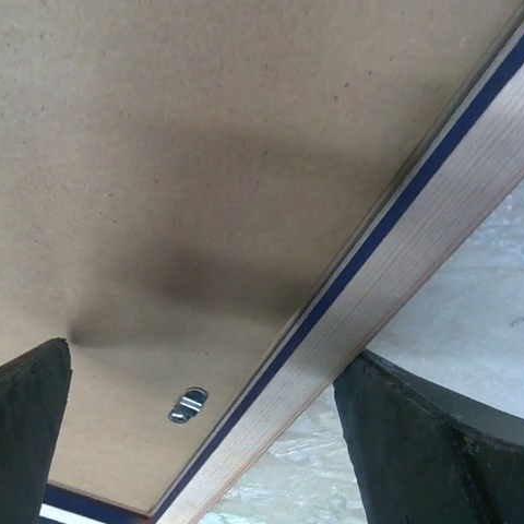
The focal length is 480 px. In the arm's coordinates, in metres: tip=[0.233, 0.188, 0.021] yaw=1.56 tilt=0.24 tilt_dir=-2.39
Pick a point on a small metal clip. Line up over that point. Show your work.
Small metal clip: pixel (192, 401)
Where the gripper would land: (201, 349)
Gap right in the image ≈ -0.003 m
Gap up in the image ≈ -0.028 m
Image right, in the arm's axes = (cos(yaw), sin(yaw)) = (cos(1.56), sin(1.56)) = (0.011, 1.000)
Image up, in the arm's axes = (-sin(yaw), cos(yaw)) = (-1.000, 0.011)
Move = gap right × image right + gap up × image up = -0.003 × (0.011, 1.000) + (-0.028) × (-1.000, 0.011) = (0.028, -0.003) m
New position = tip + move = (0.233, 0.188) + (0.028, -0.003) = (0.261, 0.185) m
Length of the move = √(0.028² + (-0.003)²) = 0.028 m
Lined up before the move (within 0.02 m)? 0.028 ≥ 0.02, so no
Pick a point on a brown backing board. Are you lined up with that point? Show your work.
Brown backing board: pixel (90, 171)
Where the gripper would land: (201, 349)
Gap right in the image ≈ -0.027 m
Gap up in the image ≈ 0.060 m
Image right, in the arm's axes = (cos(yaw), sin(yaw)) = (cos(1.56), sin(1.56)) = (0.011, 1.000)
Image up, in the arm's axes = (-sin(yaw), cos(yaw)) = (-1.000, 0.011)
Move = gap right × image right + gap up × image up = -0.027 × (0.011, 1.000) + 0.060 × (-1.000, 0.011) = (-0.060, -0.026) m
New position = tip + move = (0.233, 0.188) + (-0.060, -0.026) = (0.173, 0.162) m
Length of the move = √((-0.060)² + (-0.026)²) = 0.065 m
Lined up (within 0.02 m)? 0.065 ≥ 0.02, so no
